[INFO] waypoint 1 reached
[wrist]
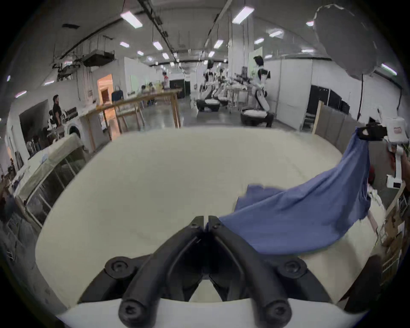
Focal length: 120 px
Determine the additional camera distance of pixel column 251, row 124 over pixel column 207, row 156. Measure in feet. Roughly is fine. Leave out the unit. 6
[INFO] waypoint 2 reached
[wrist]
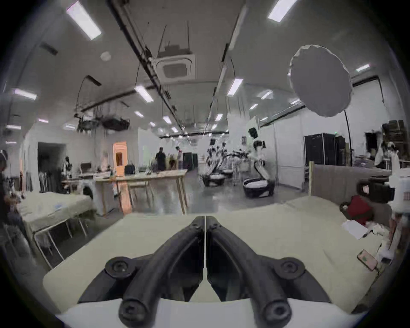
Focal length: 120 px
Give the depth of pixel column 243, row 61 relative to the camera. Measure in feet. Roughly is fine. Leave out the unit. 12
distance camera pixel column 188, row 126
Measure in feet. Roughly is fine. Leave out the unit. 28
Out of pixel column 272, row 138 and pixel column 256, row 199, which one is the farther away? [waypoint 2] pixel column 272, row 138
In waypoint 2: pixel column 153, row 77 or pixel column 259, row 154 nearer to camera pixel column 259, row 154
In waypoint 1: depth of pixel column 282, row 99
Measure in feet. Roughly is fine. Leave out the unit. 8
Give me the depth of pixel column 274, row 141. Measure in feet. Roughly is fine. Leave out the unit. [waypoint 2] 10
